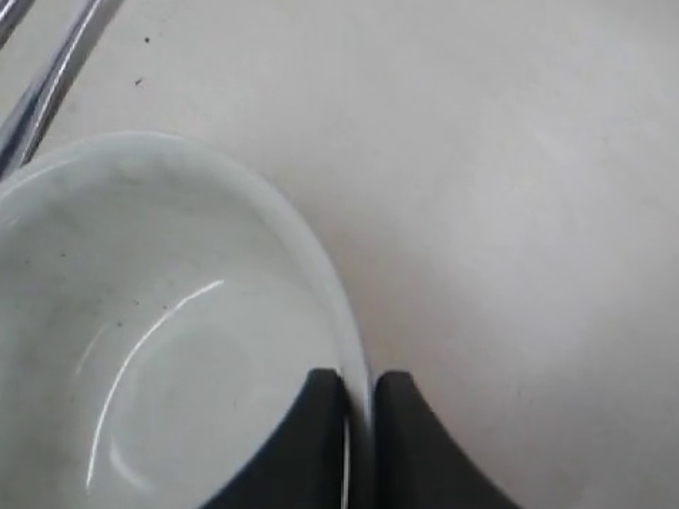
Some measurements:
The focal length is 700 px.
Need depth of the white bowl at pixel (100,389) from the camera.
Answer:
0.186 m
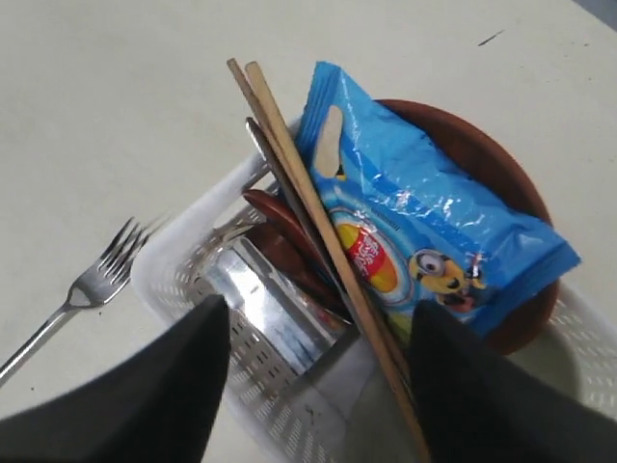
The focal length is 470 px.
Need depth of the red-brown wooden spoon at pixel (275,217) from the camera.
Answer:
0.235 m
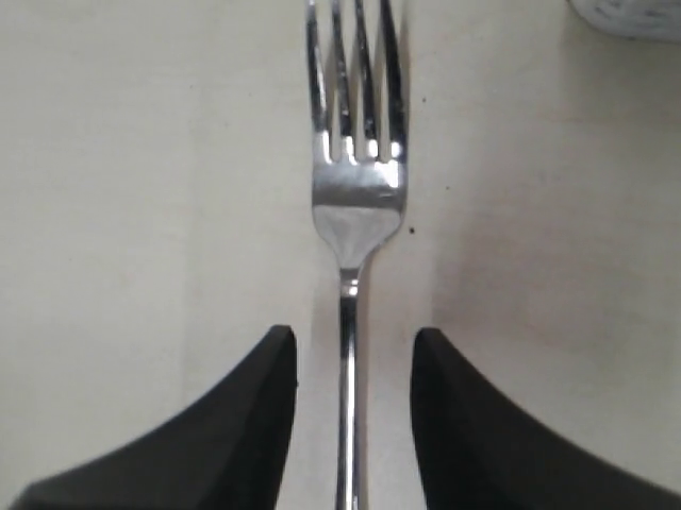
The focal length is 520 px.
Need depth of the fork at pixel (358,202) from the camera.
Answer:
0.139 m
